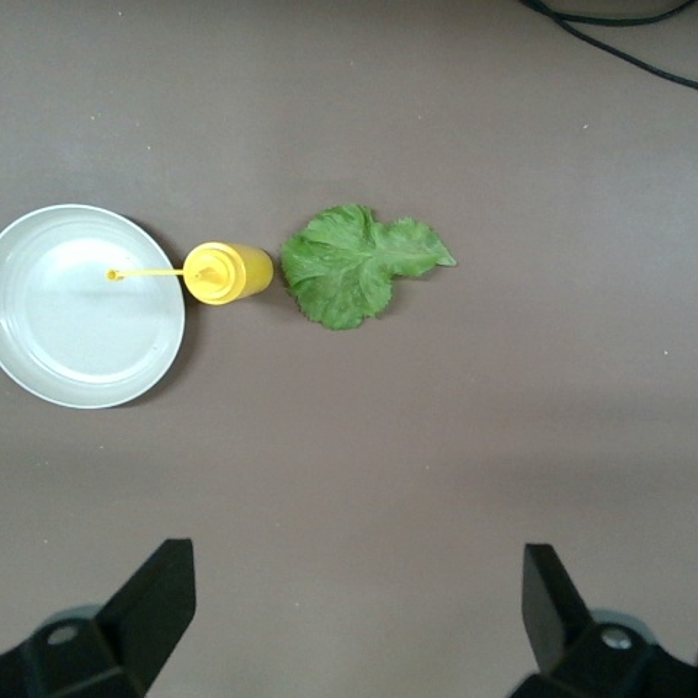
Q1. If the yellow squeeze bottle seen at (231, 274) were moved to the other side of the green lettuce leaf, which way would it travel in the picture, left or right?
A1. Right

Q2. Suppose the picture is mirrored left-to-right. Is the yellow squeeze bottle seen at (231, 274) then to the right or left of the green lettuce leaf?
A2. Right

